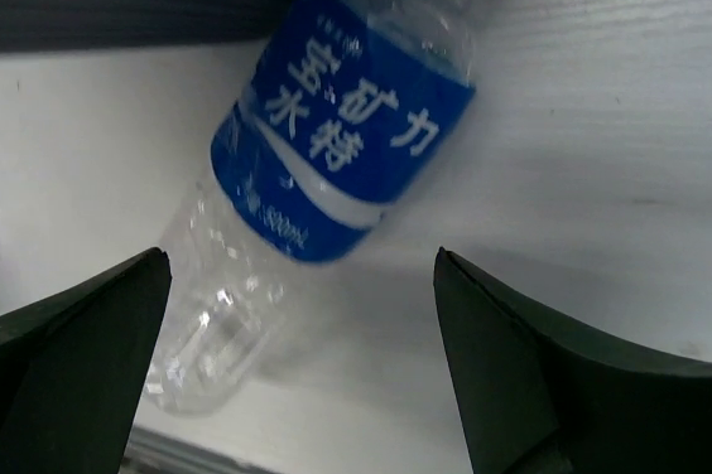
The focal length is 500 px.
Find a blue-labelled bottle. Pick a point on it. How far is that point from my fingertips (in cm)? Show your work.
Where the fingertips would meet: pixel (301, 263), depth ≈ 14.9 cm
Blue-labelled bottle: pixel (360, 87), depth ≈ 12.6 cm
Forward = object depth − fingertip depth = 12.6 − 14.9 = -2.3 cm
Right of the fingertips ≈ 1.6 cm
Down from the fingertips ≈ -4.7 cm
Total distance = √(forward² + right² + down²) = √((-2.3)² + 1.6² + (-4.7)²) = 5.5 cm
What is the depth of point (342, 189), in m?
0.136
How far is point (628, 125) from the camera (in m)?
0.153
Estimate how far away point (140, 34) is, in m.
0.133
